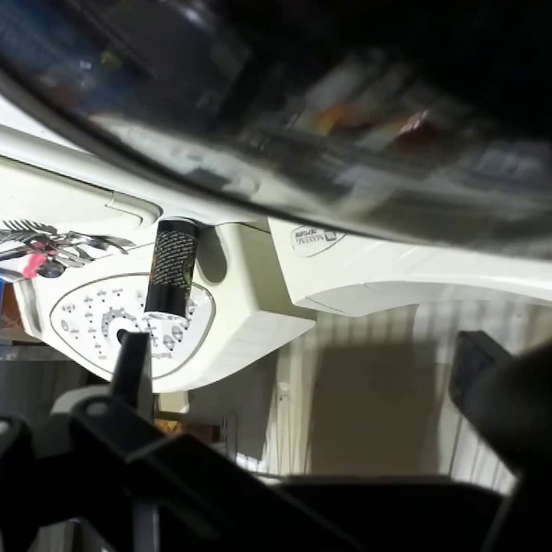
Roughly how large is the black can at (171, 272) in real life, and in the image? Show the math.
Actual span ≈ 9.4 cm
Opposite edges: (164, 319), (180, 219)
Apparent span = √((180 − 164)² + (319 − 219)²) = 101 px
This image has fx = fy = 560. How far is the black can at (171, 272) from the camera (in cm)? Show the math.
Distance = focal length × actual span ÷ apparent span = 560 × 9.4 ÷ 101 = 52.1 cm
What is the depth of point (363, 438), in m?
0.805
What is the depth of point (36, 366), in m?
1.277
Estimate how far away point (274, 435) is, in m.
0.943
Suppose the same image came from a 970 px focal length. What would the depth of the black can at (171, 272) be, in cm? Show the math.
Distance = focal length × actual span ÷ apparent span = 970 × 9.4 ÷ 101 = 90.3 cm
